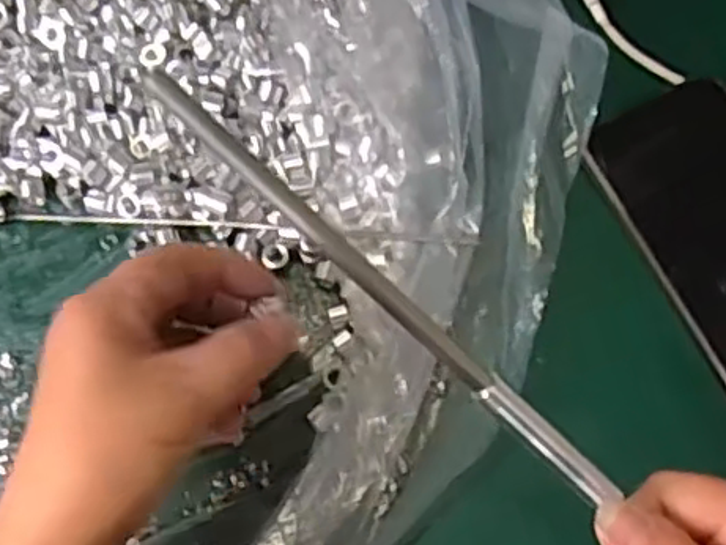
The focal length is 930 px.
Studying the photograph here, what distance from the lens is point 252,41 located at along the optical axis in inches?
17.72

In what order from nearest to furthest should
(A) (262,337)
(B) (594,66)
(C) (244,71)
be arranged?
(A) (262,337) → (B) (594,66) → (C) (244,71)

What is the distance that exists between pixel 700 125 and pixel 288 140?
7.65 inches

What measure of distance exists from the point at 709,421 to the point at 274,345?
18.6 cm

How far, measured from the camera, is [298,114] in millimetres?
441

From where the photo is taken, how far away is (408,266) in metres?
0.410

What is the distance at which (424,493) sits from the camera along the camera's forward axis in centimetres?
38.1

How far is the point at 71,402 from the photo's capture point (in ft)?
1.023

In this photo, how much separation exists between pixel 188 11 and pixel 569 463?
0.278m

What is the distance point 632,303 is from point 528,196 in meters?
0.069

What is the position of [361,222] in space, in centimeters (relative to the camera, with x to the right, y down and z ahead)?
(-0.1, -2.2, 42.2)

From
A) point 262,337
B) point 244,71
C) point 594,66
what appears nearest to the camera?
point 262,337

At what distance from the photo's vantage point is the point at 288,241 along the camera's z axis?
0.422m

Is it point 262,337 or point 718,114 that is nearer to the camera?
point 262,337

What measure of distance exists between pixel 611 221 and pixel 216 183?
183 mm

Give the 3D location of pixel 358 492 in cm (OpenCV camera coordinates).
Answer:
(-0.2, 9.2, 38.0)

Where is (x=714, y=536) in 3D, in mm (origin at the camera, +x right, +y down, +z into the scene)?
(122, 92, 315)

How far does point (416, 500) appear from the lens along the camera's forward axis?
38.1cm

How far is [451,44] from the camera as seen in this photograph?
43.1 centimetres

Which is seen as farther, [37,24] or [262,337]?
[37,24]

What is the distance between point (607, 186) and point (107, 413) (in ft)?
0.820

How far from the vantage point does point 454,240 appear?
0.406 metres

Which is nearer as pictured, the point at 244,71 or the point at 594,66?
the point at 594,66
